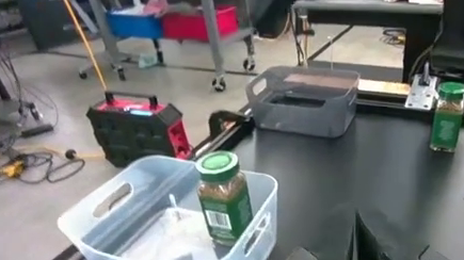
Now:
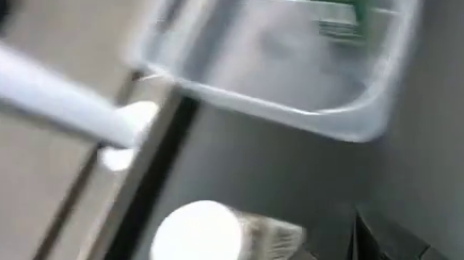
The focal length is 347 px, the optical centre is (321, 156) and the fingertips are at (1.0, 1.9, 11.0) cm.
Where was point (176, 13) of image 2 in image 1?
[110, 207]
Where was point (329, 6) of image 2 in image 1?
[215, 215]
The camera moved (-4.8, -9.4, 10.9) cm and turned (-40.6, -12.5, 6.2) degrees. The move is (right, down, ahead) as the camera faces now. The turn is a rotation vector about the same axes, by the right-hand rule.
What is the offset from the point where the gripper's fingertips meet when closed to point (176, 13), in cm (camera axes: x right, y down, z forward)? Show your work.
In image 1: (110, 207)
Lens distortion: too large to triangulate
Estimated depth ≈ 28.6 cm
Right of the camera ≈ -12.1 cm
Down from the camera ≈ -12.0 cm
From the fingertips = (right, down, depth) - fingertips = (-12.1, -12.0, 28.6) - (1.0, 1.9, 11.0) = (-13.1, -13.9, 17.6) cm
Between the fingers? no
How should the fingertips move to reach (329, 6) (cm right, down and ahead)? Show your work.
In image 1: (215, 215)
Lens distortion: small
With the camera's turn undone = (215, 215) rotated by (40.6, 12.5, -6.2) degrees = (281, -41)
Parallax in x = 281 - 329 = -48 px
Pixels from centre = 281 - 321 = -40 px
Depth = (focal length · move right - pixels from centre · move ahead) / parallax = (347 · (-4.8) - (-40) · 10.9) / (-48) = (-1665.6 - (-436)) / (-48) = -1229.6 / (-48) = 25.6 cm
Right of the camera = (x - centre x) · depth / focal length = (329 - 321) · 25.6 / 347 = 0.6 cm
Down from the camera = (y - centre y) · depth / focal length = (6 - 156) · 25.6 / 347 = -11.1 cm
From the fingertips = (right, down, depth) - fingertips = (0.6, -11.1, 25.6) - (1.0, 1.9, 11.0) = (-0.4, -13.0, 14.6) cm
Between the fingers? no
